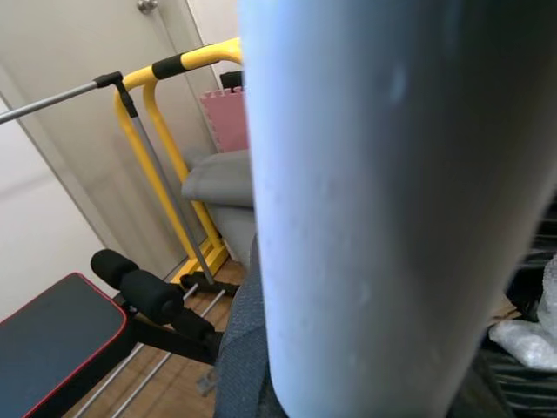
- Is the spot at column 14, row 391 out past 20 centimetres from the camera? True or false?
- True
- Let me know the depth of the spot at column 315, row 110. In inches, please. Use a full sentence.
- The camera sees the spot at column 315, row 110 at a depth of 2.4 inches.
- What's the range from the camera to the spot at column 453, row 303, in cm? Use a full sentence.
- From where the picture was taken, the spot at column 453, row 303 is about 6.3 centimetres away.
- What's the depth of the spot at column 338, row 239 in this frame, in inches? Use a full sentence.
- The depth of the spot at column 338, row 239 is 2.6 inches.
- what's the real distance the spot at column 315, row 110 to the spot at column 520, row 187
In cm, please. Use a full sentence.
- In the real scene, the spot at column 315, row 110 and the spot at column 520, row 187 are separated by 4.0 centimetres, point to point.
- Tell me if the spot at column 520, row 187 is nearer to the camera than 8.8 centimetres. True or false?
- True
